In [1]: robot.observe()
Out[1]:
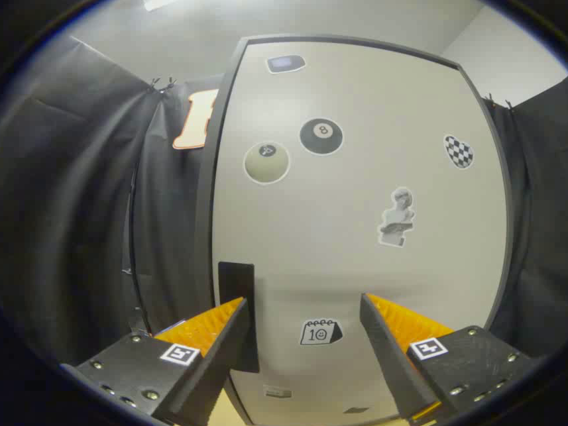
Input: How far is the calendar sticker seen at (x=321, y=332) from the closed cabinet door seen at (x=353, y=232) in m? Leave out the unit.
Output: 0.103
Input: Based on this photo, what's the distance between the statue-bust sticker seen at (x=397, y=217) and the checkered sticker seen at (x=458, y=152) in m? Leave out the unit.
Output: 0.123
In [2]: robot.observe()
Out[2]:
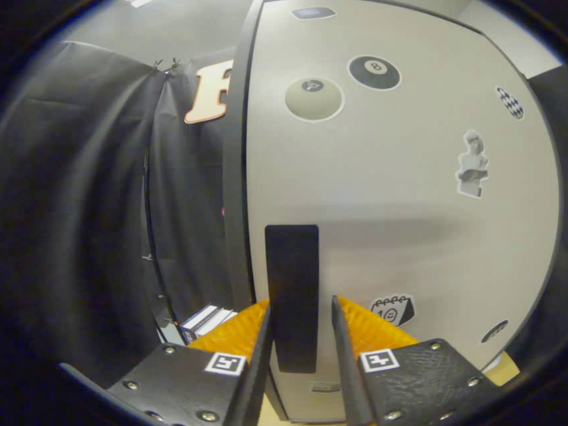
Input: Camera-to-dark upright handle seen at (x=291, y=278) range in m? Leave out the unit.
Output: 0.120
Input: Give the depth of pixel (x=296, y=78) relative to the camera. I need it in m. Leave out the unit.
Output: 0.131
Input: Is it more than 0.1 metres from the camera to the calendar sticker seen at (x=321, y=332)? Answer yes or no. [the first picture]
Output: yes
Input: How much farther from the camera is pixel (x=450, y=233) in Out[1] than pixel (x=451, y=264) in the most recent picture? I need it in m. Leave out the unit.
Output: 0.042
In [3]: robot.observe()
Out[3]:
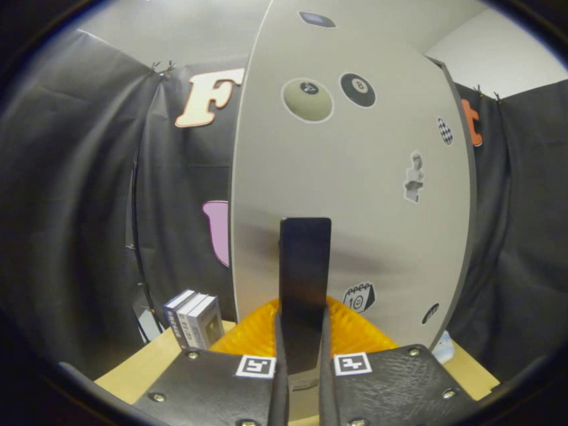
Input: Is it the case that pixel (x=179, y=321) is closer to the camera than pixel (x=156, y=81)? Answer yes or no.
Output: yes
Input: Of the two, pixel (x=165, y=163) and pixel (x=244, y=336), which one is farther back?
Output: pixel (x=165, y=163)
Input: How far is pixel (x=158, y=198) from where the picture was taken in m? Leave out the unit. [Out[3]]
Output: 0.572
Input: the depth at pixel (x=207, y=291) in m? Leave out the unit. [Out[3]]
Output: 0.589
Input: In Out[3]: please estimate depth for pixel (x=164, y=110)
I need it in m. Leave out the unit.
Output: 0.558
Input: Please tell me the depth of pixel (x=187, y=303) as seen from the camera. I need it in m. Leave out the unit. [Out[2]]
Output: 0.572
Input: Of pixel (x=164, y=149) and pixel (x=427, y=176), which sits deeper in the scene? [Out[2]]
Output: pixel (x=164, y=149)
